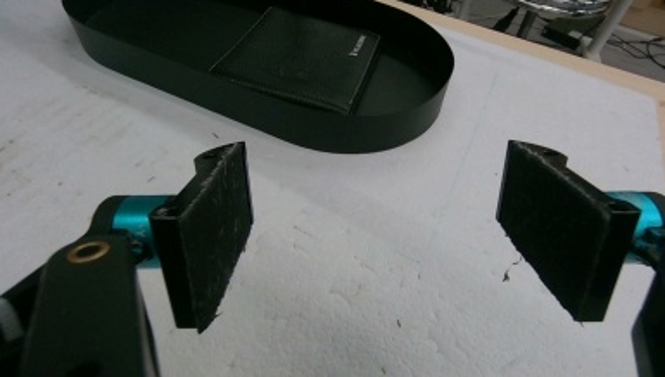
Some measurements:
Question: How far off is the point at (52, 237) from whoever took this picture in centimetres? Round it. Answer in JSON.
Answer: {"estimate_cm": 18}

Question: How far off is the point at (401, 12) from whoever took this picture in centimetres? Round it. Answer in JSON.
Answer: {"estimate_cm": 29}

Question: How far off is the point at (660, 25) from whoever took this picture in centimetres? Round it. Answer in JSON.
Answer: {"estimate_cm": 183}

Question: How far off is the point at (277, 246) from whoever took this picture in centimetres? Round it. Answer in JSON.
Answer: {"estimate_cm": 18}

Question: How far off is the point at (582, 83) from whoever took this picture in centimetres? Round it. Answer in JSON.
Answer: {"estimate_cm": 31}

